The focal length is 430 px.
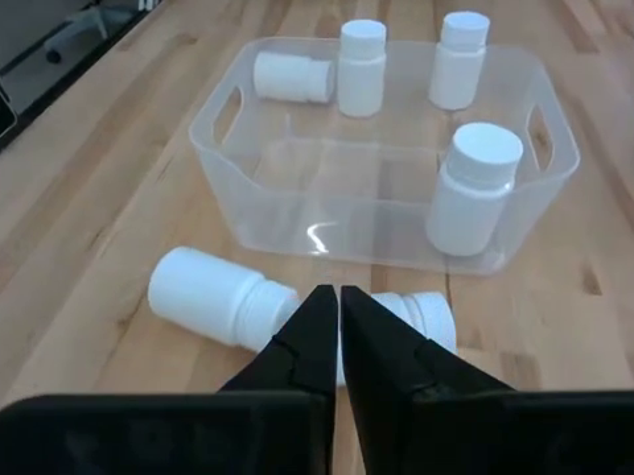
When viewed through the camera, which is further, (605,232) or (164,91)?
(164,91)

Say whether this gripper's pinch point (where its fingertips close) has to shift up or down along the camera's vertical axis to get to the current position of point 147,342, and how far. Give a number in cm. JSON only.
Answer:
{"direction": "down", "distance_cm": 3.9}

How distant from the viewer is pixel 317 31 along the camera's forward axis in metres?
0.512

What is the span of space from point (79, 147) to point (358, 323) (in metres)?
0.354

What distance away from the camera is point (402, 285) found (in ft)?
0.838

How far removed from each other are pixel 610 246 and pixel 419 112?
18.4 centimetres

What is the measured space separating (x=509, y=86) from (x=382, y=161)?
0.101 m

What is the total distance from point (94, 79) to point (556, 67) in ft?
1.552

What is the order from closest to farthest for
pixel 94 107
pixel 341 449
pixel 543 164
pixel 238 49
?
pixel 341 449, pixel 543 164, pixel 94 107, pixel 238 49

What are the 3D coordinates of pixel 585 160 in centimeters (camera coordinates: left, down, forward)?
(-20.7, -6.0, 33.4)

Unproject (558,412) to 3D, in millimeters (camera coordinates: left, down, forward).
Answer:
(-20, 14, 35)

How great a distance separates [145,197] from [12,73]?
8.622 feet

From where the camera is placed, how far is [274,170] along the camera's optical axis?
1.084ft

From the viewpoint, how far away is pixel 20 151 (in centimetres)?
35.5

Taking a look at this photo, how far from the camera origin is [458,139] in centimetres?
22.7

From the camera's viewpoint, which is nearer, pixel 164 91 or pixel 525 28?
pixel 164 91

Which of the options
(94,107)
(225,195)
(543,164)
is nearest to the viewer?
(225,195)

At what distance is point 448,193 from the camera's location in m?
0.238

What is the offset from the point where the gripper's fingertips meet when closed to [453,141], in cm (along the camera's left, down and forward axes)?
(-6.4, -6.8, 11.6)

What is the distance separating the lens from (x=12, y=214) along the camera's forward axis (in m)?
0.302

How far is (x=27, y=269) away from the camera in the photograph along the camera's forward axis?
266 mm

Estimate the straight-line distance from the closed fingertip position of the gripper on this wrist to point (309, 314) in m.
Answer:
0.024

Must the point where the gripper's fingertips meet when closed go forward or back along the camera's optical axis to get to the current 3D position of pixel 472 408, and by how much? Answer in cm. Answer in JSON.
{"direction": "back", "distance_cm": 6.4}

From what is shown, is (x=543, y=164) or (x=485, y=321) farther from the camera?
(x=543, y=164)

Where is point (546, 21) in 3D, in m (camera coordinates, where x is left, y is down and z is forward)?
(-0.270, -0.255, 0.509)

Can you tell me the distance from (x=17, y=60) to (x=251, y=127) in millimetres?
2682

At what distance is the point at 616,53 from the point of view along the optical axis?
451mm
